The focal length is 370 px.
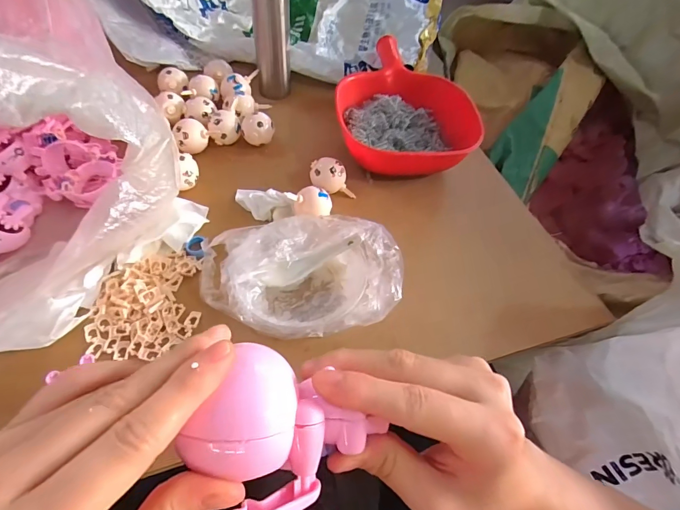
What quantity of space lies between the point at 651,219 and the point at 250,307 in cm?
53.4

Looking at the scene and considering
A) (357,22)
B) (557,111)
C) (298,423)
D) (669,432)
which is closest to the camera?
(298,423)

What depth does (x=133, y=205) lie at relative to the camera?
0.403 m

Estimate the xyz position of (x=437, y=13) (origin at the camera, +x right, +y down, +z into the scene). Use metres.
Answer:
(0.217, -0.537, 0.831)

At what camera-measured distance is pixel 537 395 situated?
1.988 ft

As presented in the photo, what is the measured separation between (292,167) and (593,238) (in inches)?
23.77

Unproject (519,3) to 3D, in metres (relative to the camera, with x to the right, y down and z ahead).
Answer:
(0.346, -0.483, 0.719)

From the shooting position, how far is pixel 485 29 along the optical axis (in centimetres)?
84.0

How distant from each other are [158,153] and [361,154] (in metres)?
0.261

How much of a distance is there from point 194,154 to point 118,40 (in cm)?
26.0

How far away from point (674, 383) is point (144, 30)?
894mm

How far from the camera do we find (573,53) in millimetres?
705

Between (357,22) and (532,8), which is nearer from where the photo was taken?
(532,8)

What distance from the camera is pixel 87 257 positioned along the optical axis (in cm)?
38.8

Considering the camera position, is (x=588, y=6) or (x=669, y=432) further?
(x=588, y=6)

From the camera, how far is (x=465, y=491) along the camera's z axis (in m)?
0.168

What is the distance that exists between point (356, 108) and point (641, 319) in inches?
19.08

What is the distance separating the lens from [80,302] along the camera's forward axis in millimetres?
407

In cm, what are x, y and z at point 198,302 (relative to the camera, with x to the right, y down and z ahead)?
(-16.4, 5.4, 43.2)

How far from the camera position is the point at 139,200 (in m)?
0.407

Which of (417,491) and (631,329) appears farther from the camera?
(631,329)

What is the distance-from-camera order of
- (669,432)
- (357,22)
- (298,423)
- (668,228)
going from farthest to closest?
(357,22) → (668,228) → (669,432) → (298,423)

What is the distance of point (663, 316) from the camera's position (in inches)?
17.62
